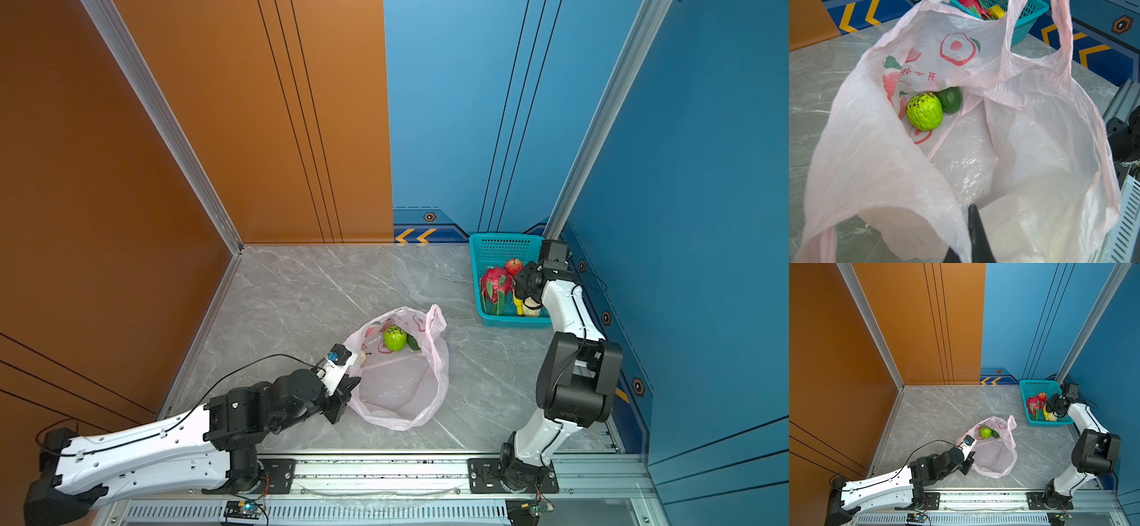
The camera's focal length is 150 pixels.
### Depth to the green fruit at [924, 111], please.
27.8 cm or so.

### Depth-wise, the spot at pixel [1076, 39] or the spot at pixel [940, 59]: which comes first?
The spot at pixel [940, 59] is closer.

### What is the distance between the camera and the spot at pixel [1046, 27]?
Looks like 55.4 cm.

### Report the depth value at the spot at pixel [943, 145].
31.5 cm.

